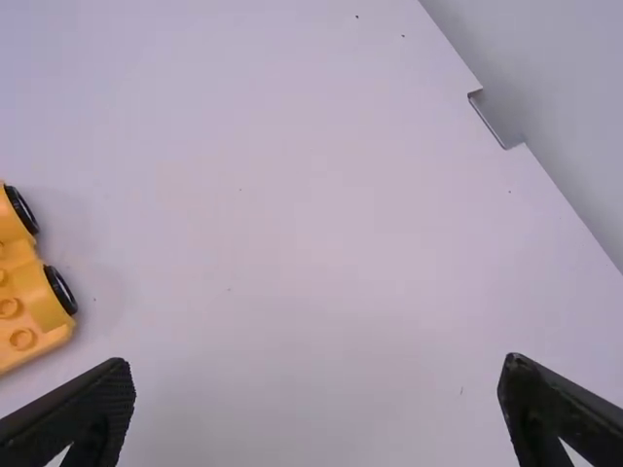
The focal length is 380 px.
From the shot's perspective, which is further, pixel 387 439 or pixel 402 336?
pixel 402 336

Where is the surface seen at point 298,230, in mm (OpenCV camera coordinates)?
(-10, -5, 253)

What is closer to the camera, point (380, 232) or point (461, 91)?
point (380, 232)

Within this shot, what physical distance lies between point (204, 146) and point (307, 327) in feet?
0.447

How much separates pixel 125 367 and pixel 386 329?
181mm

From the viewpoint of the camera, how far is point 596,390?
0.280m

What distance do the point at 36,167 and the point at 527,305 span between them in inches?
13.49

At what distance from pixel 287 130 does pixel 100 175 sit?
0.419ft

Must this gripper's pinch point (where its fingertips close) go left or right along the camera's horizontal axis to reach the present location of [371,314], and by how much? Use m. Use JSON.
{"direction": "right", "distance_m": 0.037}

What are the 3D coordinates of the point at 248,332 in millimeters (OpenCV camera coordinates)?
(-37, 54, 220)

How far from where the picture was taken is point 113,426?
86 millimetres

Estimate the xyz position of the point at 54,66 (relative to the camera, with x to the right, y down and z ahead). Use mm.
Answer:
(-166, -110, 243)

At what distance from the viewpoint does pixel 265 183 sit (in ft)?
0.848

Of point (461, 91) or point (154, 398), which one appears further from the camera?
point (461, 91)

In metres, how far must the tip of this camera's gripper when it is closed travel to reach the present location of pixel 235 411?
0.129

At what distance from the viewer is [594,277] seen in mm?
323

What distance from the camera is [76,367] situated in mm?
188

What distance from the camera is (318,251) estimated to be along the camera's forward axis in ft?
0.827

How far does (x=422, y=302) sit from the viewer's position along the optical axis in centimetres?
26.2

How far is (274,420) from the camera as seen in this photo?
20.7 cm

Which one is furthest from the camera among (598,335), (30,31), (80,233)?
(598,335)

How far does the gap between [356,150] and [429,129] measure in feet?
0.260

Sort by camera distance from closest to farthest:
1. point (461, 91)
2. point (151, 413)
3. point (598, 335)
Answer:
point (151, 413) < point (598, 335) < point (461, 91)

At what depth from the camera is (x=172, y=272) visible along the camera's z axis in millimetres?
219

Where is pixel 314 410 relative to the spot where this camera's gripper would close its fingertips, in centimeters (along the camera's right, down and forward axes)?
(0.1, 6.2, 12.0)

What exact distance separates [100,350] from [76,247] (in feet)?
0.192

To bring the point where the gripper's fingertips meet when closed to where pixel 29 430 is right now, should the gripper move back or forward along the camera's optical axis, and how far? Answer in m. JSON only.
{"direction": "back", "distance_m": 0.032}
